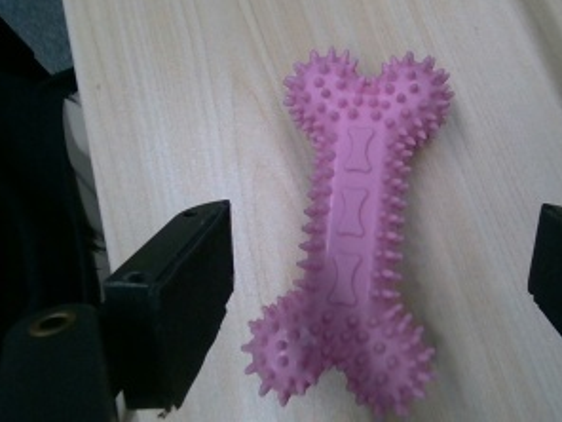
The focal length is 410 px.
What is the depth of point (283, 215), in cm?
16.1
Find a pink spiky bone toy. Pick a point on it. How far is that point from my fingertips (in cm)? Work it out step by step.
Where the fingertips would meet: at (373, 217), depth ≈ 11.2 cm
Pink spiky bone toy: at (337, 324), depth ≈ 12.2 cm
Ahead = object depth - fingertip depth = 12.2 - 11.2 = 1.0 cm
Right of the fingertips ≈ -1.0 cm
Down from the fingertips ≈ 3.2 cm
Distance = √(ahead² + right² + down²) = √(1.0² + (-1.0)² + 3.2²) = 3.5 cm
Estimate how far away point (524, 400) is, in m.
0.138
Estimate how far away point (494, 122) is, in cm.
16.1
